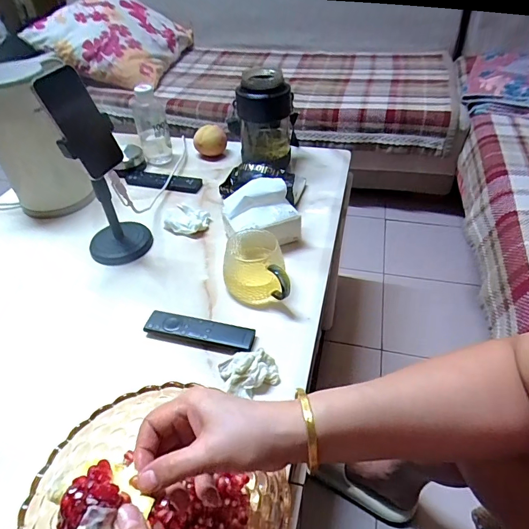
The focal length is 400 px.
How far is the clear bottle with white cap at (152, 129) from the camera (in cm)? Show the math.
Opposite edges: (143, 83), (159, 166)
Real size parallel to the image plane ≈ 19.3 cm
Size in pixels = √((159 − 143)² + (166 − 83)²) = 85 px
Distance = focal length × real size / size in pixels = 400 × 19.3 / 85 = 90.8 cm
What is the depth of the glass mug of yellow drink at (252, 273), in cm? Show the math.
Opposite edges: (255, 229), (255, 307)
Real size parallel to the image plane ≈ 12.1 cm
Size in pixels = 307 − 229 = 78 px
Distance = focal length × real size / size in pixels = 400 × 12.1 / 78 = 62.1 cm
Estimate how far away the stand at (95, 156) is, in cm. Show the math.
Opposite edges: (57, 68), (127, 264)
Real size parallel to the image plane ≈ 32.6 cm
Size in pixels = √((127 − 57)² + (264 − 68)²) = 208 px
Distance = focal length × real size / size in pixels = 400 × 32.6 / 208 = 62.7 cm
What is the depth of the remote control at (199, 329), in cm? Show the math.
Opposite edges: (146, 321), (253, 343)
Real size parallel to the image plane ≈ 15.6 cm
Size in pixels = √((253 − 146)² + (343 − 321)²) = 109 px
Distance = focal length × real size / size in pixels = 400 × 15.6 / 109 = 57.2 cm
